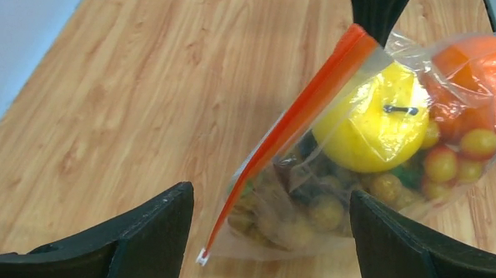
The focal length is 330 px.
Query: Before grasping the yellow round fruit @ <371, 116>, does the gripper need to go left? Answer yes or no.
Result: No.
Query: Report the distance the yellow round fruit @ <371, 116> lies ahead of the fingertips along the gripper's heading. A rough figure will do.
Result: About 0.07 metres.
